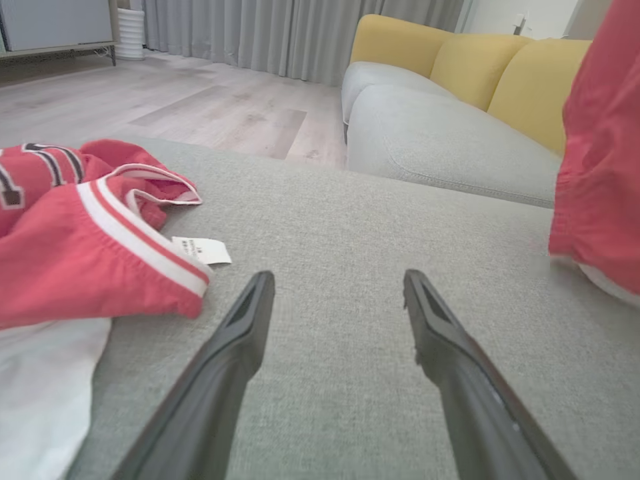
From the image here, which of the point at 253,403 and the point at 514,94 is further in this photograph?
the point at 514,94

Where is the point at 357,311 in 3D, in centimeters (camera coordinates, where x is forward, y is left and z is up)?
(20.0, -2.3, -4.5)

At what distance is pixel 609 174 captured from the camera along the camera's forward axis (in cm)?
20.7

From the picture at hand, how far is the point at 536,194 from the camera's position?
0.60m

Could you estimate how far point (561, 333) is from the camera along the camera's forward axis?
208mm

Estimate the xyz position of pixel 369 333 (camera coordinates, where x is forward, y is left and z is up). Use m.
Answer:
(0.187, -0.029, -0.055)

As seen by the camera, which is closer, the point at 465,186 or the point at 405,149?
the point at 465,186

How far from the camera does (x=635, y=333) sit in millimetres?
217

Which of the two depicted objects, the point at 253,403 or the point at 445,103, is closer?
the point at 253,403

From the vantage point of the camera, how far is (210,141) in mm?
1486

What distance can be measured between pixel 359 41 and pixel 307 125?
3.546ft

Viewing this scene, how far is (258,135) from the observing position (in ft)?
5.50

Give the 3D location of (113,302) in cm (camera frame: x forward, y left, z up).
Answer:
(14.7, 9.2, -2.8)

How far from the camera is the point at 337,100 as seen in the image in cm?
283.9

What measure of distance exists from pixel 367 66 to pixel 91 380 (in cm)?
239.0

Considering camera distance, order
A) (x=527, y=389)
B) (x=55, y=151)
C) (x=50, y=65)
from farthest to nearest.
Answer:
(x=50, y=65) > (x=55, y=151) > (x=527, y=389)

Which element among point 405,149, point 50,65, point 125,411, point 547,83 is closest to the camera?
point 125,411

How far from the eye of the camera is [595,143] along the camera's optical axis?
219 mm

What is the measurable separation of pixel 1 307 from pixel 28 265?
2.0 cm

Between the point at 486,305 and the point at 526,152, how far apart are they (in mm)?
721

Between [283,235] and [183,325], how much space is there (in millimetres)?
104

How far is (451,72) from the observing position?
2.06 metres

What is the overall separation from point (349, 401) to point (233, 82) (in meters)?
2.98
